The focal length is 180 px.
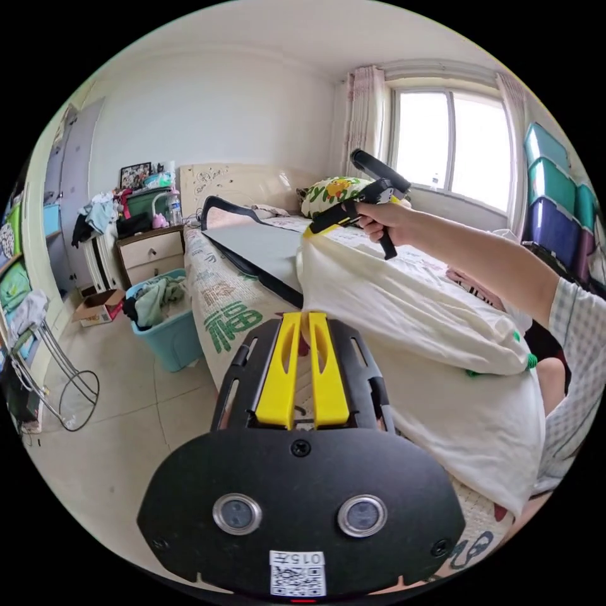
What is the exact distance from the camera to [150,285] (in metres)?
0.640

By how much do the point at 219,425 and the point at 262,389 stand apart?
2.4 centimetres

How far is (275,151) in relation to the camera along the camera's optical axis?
169.0cm

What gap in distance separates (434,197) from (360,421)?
2238 millimetres

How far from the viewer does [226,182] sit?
1.539 m

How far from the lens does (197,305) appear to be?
1.203 feet

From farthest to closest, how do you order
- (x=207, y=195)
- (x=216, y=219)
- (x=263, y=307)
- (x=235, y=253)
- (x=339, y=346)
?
(x=207, y=195)
(x=216, y=219)
(x=235, y=253)
(x=263, y=307)
(x=339, y=346)

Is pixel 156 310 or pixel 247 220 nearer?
pixel 156 310

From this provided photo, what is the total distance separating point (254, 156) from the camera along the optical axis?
5.213 feet

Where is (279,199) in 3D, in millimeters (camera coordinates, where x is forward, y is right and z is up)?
(1973, -312, 1350)

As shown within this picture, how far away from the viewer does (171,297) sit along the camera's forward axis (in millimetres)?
685

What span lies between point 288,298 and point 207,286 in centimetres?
23.0

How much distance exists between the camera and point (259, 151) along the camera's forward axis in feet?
5.195

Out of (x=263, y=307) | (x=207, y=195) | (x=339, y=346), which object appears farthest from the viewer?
(x=207, y=195)

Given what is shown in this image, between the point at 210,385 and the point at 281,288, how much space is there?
60.0 cm

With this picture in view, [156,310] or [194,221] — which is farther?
[194,221]

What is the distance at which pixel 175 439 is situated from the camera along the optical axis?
1.454 feet

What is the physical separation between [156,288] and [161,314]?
12.4cm

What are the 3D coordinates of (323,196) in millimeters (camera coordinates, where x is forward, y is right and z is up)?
(1597, 190, 1137)

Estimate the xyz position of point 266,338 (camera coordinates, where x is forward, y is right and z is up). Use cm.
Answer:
(9.7, -2.1, -1.7)

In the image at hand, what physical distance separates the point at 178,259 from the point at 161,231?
284 millimetres

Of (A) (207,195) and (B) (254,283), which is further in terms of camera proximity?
(A) (207,195)

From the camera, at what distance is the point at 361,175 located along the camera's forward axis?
5.775ft
